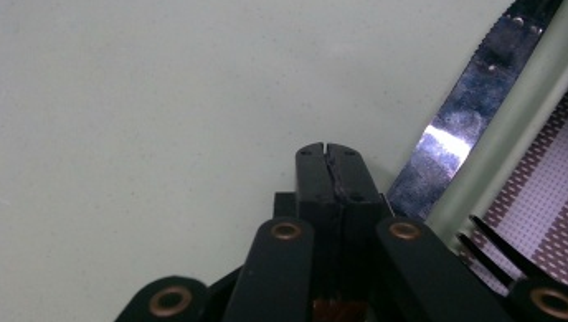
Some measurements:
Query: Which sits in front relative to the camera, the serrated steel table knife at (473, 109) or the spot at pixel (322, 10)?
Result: the serrated steel table knife at (473, 109)
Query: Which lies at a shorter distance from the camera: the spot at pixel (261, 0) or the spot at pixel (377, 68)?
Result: the spot at pixel (377, 68)
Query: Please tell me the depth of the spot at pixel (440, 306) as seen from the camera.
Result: 0.051 m
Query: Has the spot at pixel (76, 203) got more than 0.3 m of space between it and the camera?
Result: no
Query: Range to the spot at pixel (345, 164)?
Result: 0.088 m
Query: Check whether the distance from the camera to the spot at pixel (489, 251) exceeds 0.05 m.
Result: yes
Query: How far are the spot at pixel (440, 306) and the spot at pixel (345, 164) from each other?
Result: 0.042 m
